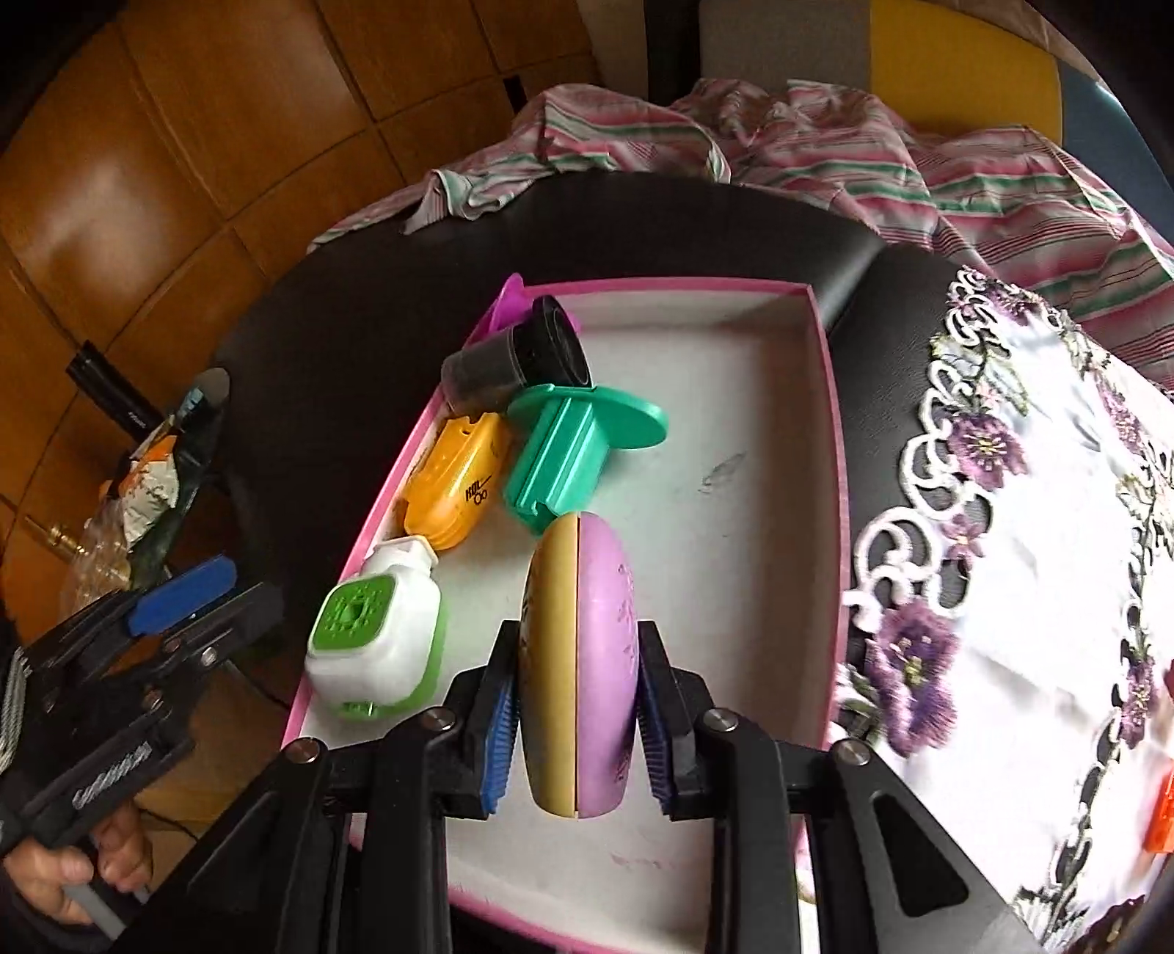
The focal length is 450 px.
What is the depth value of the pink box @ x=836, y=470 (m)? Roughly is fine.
0.14
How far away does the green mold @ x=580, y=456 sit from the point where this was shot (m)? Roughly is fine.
0.18
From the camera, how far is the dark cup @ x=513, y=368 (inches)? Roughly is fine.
8
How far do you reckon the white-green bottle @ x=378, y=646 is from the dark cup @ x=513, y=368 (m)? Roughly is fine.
0.13
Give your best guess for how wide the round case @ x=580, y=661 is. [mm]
26
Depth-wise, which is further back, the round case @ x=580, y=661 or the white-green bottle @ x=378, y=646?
white-green bottle
